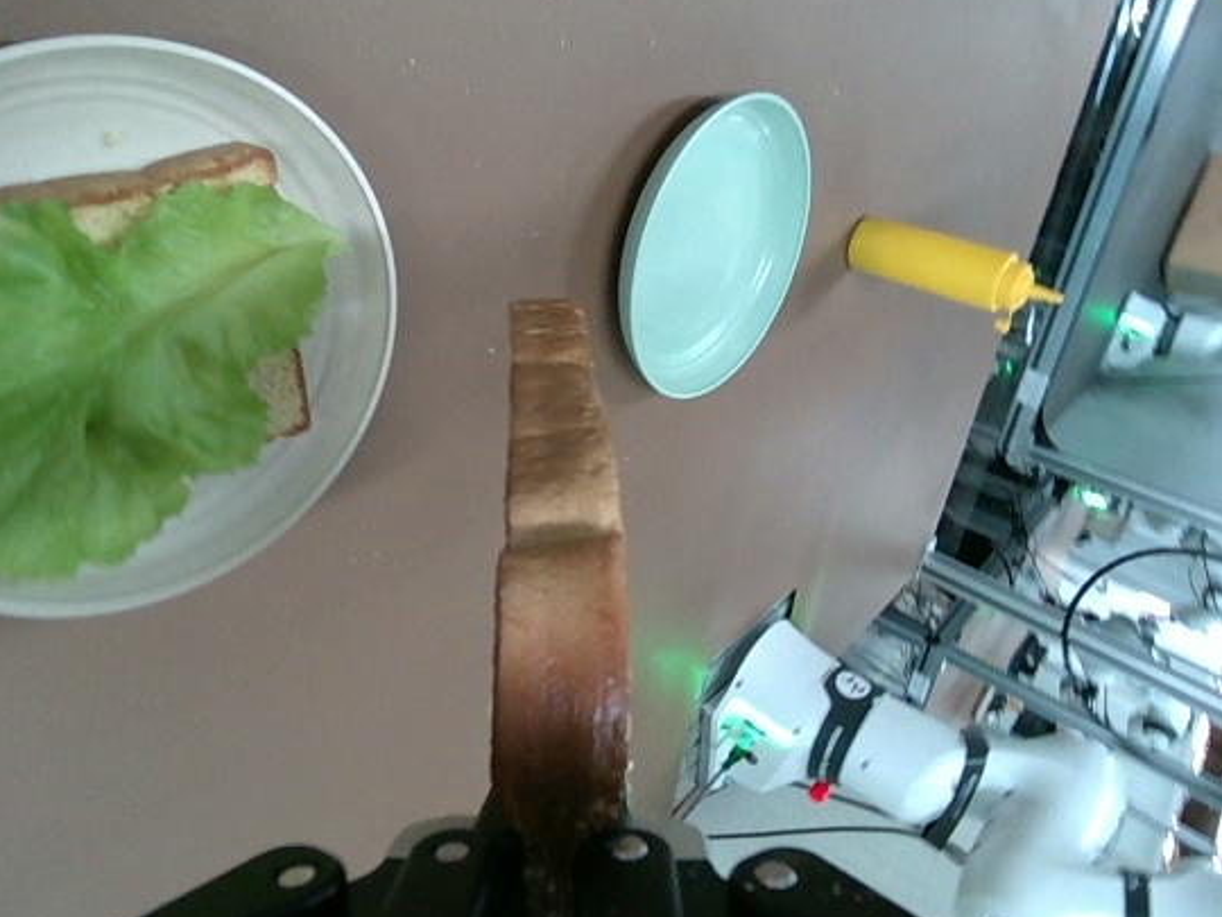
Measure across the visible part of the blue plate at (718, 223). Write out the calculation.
Real size ~ 19.5 cm
Opposite edges: (664, 392), (763, 93)
Size in pixels = sqrt((763 - 664)**2 + (392 - 93)**2) = 315 px
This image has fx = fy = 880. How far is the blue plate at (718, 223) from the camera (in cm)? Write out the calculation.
Depth = focal length * real size / size in pixels = 880 * 19.5 / 315 = 54.5 cm
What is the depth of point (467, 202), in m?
0.41
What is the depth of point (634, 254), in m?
0.50
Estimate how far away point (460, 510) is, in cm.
49.9
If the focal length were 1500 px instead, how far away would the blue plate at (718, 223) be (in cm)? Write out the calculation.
Depth = focal length * real size / size in pixels = 1500 * 19.5 / 315 = 92.9 cm
